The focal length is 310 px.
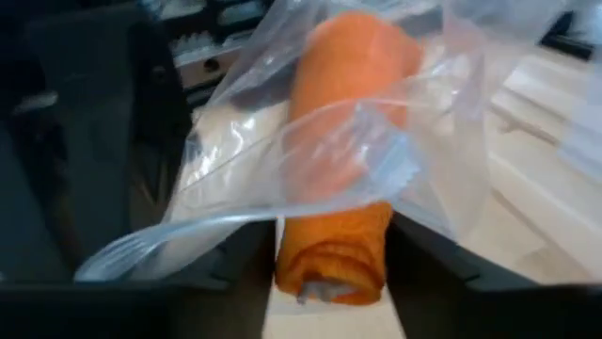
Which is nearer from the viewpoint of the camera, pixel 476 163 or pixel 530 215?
pixel 530 215

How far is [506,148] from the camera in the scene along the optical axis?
368 millimetres

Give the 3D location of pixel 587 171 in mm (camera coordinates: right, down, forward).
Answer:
(309, 5, 324)

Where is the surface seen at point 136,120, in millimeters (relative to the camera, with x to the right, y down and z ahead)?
(-41, -12, 76)

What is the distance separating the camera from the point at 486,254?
11.03 inches

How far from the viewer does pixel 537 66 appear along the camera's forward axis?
1.568ft

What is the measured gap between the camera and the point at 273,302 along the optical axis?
28.5 centimetres

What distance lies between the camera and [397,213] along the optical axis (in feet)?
0.307

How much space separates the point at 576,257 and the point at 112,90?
358 mm

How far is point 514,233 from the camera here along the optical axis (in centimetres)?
29.0

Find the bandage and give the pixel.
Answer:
(343, 179)

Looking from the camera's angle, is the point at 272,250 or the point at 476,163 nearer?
the point at 272,250

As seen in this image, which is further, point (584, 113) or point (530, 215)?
point (584, 113)

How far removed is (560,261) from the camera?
0.866 feet

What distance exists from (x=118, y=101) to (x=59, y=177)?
0.023 m

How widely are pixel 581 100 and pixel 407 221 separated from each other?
1.587ft

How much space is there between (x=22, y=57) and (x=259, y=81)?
8.4 centimetres

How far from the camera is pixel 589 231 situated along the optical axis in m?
0.278
